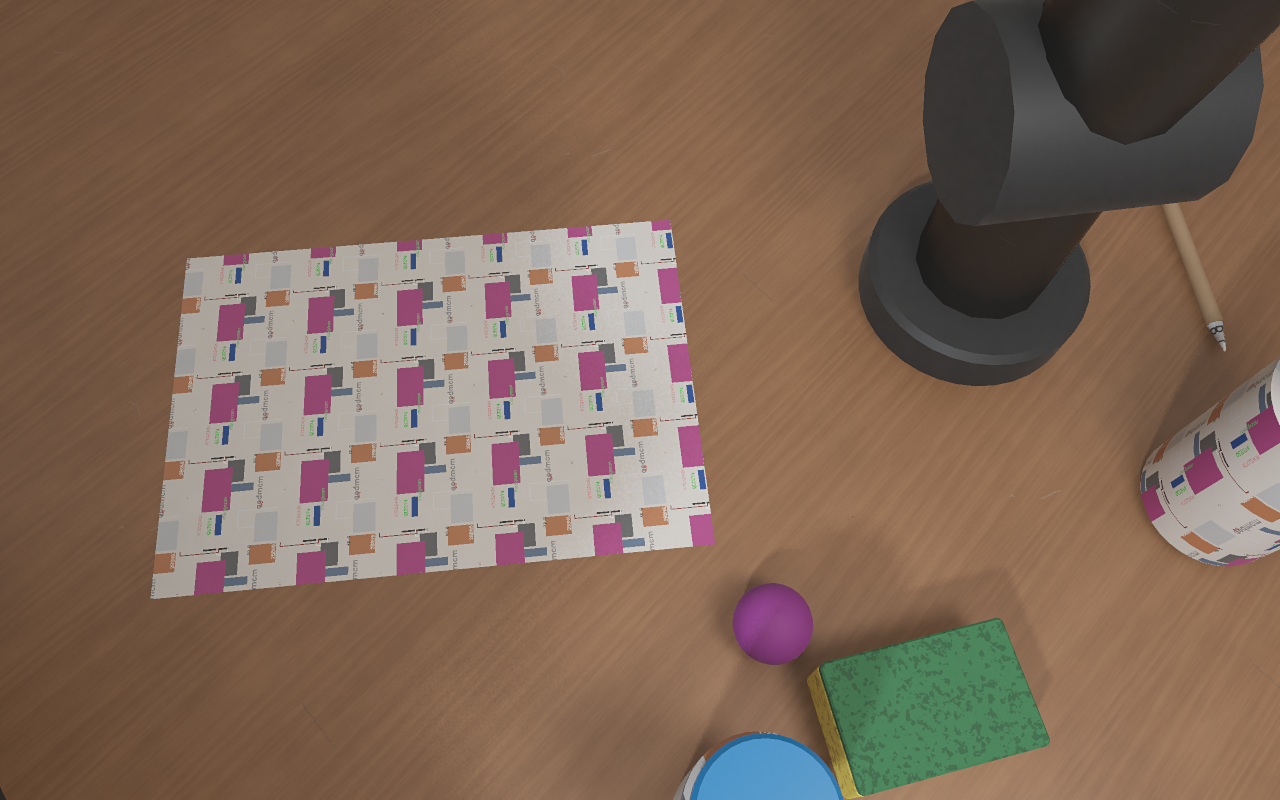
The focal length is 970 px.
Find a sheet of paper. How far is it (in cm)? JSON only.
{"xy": [429, 409], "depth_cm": 55.1}
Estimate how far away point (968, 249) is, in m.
0.497
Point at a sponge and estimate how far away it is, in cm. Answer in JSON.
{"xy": [925, 708], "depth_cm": 44.6}
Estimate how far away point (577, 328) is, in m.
0.574
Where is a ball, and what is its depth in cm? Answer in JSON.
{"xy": [772, 623], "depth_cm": 46.4}
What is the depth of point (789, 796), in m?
0.343
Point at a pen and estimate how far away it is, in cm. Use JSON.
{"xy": [1195, 271], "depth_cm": 58.4}
